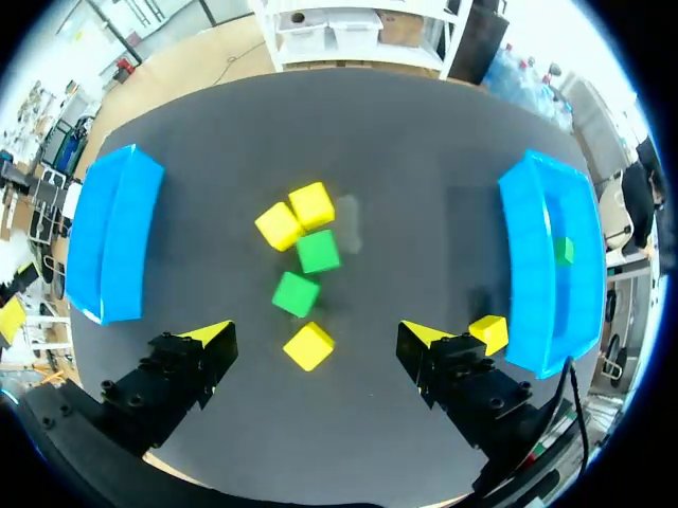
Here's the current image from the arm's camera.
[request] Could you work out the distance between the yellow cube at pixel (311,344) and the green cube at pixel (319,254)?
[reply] 7.2 cm
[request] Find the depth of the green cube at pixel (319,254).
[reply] 17.9 cm
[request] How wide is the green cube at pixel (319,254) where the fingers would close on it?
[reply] 3.0 cm
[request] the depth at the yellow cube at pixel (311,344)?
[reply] 16.3 cm
